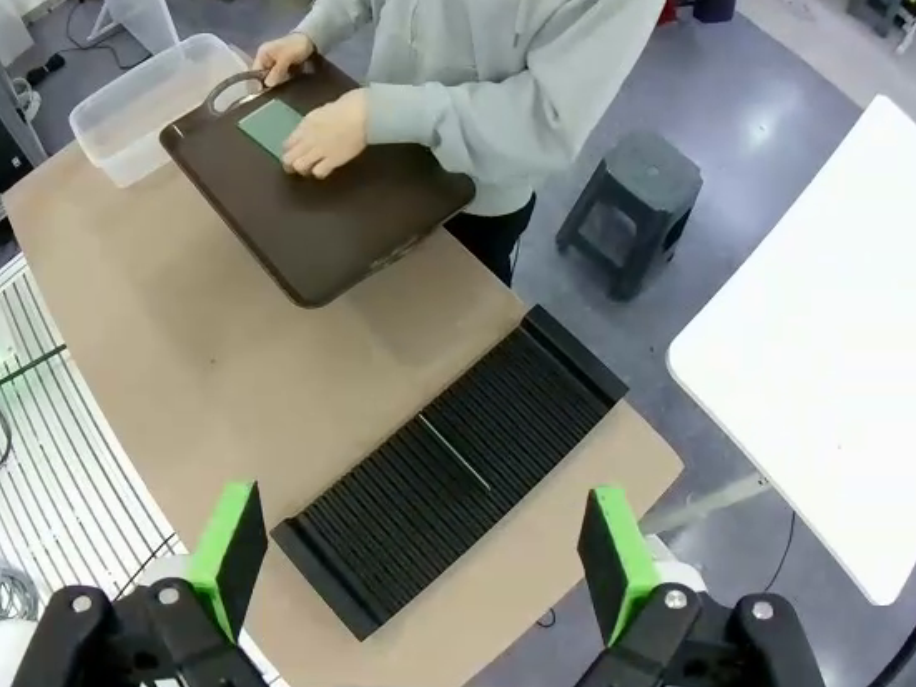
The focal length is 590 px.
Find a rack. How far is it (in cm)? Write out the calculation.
Location: (381, 541)
Endpoints: (411, 419), (498, 521)
Size in the image = sqrt((498 - 411)^2 + (521 - 419)^2) = 134 px
True size ≈ 17.5 cm
Distance from the camera = focal length * true size / size in the image = 590 * 17.5 / 134 = 77.1 cm
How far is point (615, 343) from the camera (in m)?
1.83
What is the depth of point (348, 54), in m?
2.37
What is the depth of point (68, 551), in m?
0.84
